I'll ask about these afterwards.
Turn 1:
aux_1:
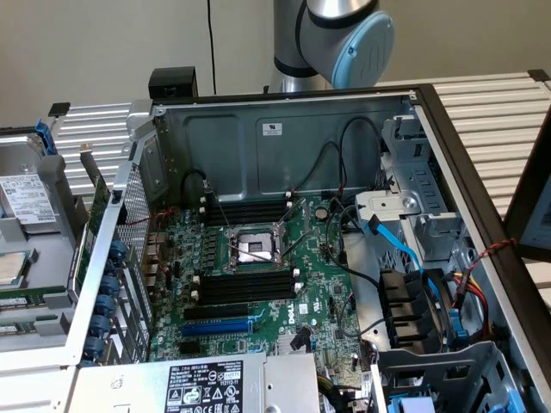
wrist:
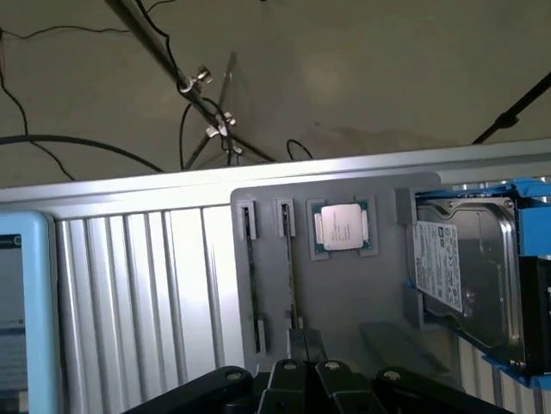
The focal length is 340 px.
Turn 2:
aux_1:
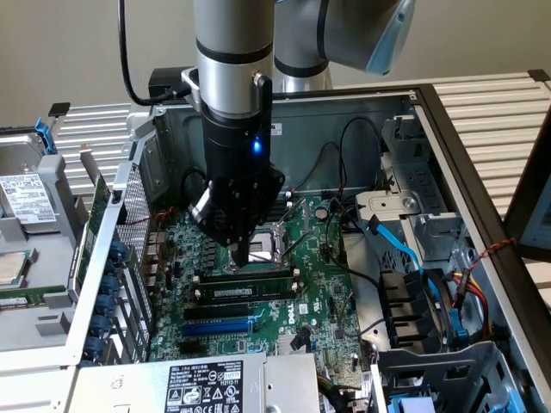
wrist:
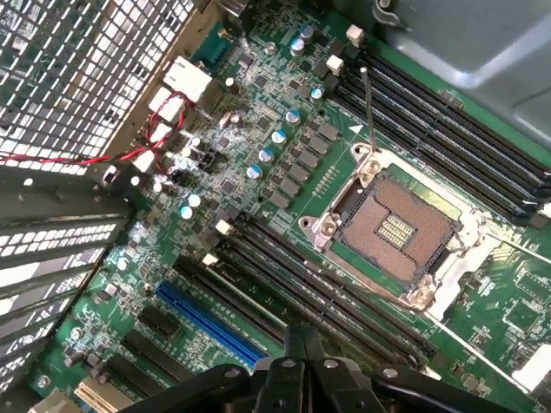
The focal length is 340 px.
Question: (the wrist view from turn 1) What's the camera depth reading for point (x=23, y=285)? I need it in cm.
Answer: 30.7cm.

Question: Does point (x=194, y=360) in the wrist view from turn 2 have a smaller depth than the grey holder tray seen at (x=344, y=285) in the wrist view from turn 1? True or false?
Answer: True.

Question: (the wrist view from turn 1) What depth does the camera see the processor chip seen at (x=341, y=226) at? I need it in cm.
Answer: 31.8cm.

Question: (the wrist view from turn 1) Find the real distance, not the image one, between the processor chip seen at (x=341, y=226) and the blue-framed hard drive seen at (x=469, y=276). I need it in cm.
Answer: 12.0cm.

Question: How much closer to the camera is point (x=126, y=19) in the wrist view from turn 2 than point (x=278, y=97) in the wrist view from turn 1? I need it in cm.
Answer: 105.7cm.

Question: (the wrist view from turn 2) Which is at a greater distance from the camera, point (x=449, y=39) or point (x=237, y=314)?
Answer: Point (x=237, y=314).

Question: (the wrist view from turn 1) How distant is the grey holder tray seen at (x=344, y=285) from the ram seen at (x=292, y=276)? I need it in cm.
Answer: 5.3cm.

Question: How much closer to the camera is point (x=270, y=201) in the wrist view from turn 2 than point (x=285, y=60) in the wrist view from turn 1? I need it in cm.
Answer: 99.0cm.

